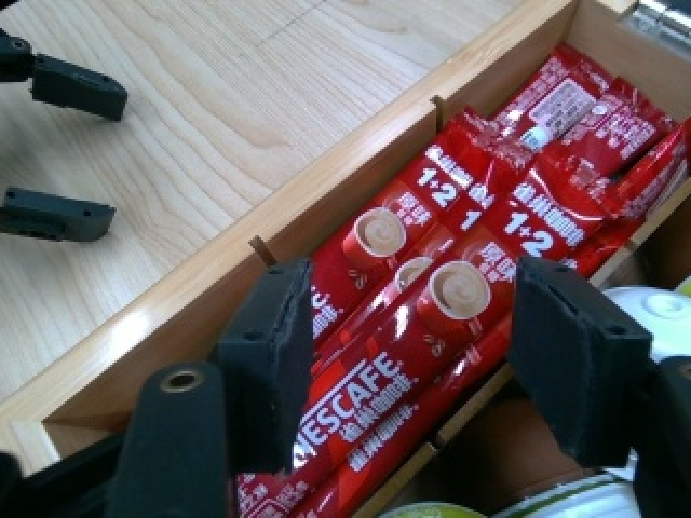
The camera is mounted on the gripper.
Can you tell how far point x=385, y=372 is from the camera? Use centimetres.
Somewhere near 12.0 centimetres.

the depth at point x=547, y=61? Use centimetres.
16.6 centimetres.

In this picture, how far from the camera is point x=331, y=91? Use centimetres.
It's roughly 24.7 centimetres from the lens.

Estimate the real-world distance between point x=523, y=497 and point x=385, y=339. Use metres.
They're about 0.050 metres apart.

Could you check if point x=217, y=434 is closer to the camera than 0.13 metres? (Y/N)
Y.

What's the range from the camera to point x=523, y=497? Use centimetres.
10.9 centimetres from the camera.

